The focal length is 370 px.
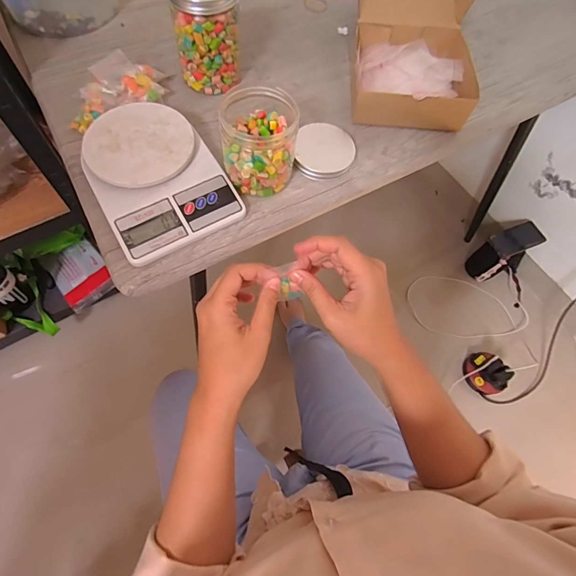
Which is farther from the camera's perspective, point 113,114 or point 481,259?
point 481,259

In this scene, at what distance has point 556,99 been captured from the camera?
23.50 inches

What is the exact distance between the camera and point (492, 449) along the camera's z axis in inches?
13.15

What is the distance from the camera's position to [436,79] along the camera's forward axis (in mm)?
523

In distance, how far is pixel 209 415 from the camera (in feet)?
0.938

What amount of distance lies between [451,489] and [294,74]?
0.576 metres

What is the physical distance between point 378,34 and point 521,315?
42.13 inches

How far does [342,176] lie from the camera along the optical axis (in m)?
0.495

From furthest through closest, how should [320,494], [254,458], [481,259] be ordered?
[481,259] → [254,458] → [320,494]

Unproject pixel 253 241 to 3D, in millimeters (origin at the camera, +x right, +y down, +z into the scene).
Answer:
(-43, -57, 445)

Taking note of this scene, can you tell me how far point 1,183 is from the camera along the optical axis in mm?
715

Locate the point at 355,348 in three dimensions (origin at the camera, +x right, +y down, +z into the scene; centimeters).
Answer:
(5.5, 4.9, 30.8)

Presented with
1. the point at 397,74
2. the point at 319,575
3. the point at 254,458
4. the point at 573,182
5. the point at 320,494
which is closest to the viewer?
the point at 319,575

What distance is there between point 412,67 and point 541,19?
0.360 meters

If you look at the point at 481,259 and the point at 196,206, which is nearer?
the point at 196,206

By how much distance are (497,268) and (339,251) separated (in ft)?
3.570

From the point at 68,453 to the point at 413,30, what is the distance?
1.437 metres

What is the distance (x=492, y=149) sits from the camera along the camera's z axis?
110.6 centimetres

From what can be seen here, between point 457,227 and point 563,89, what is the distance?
2.892ft

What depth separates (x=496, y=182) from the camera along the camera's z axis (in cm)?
118.7

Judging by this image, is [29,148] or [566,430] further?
[566,430]

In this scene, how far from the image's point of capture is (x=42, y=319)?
1.029m

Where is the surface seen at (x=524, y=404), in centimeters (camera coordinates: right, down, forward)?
(87.1, 42.8, 143.8)
